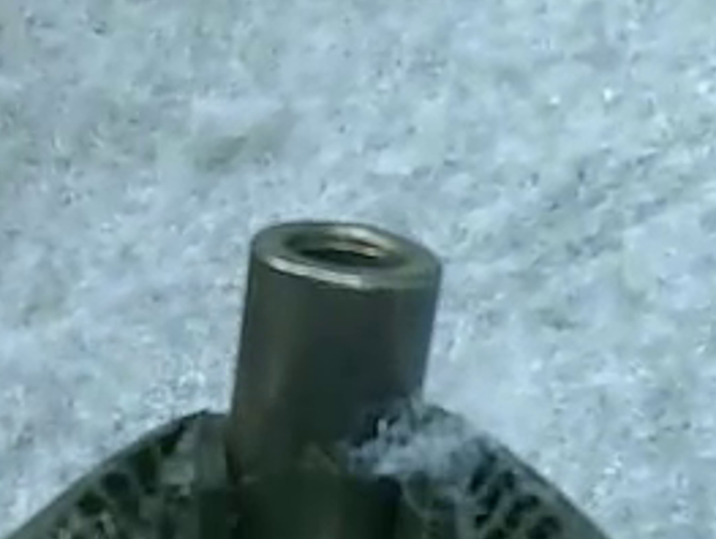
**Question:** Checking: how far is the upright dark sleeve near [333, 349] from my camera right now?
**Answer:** Approximately 0.107 m.

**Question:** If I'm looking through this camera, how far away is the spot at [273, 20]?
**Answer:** Approximately 0.195 m.

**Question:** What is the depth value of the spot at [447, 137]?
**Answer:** Approximately 0.183 m.

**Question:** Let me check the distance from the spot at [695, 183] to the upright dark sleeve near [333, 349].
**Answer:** Approximately 0.084 m.

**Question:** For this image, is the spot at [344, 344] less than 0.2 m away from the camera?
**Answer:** Yes.

